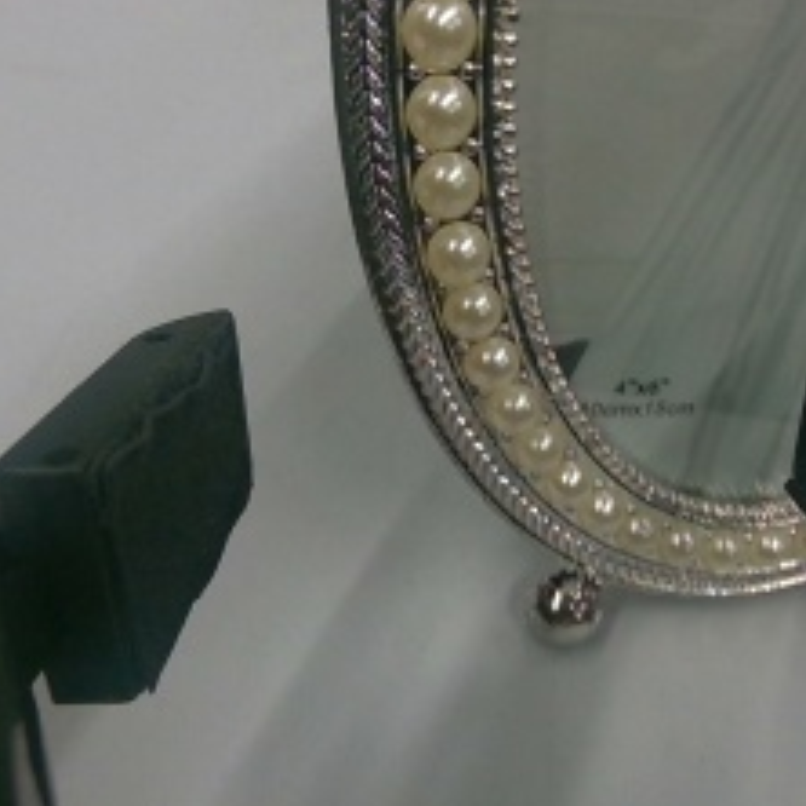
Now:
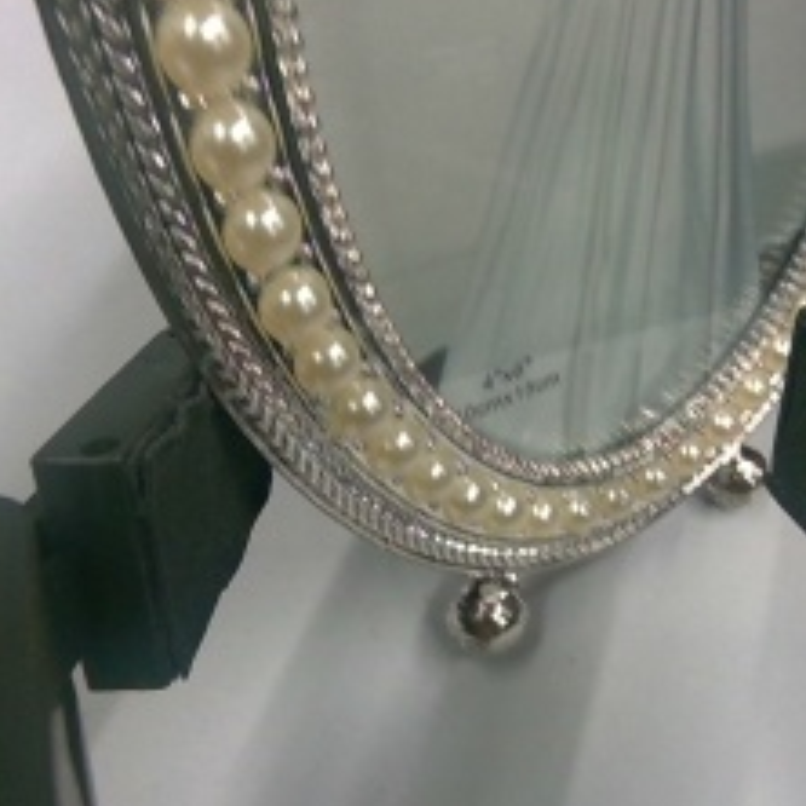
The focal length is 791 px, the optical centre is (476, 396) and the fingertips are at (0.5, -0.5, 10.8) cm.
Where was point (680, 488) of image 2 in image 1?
[798, 568]
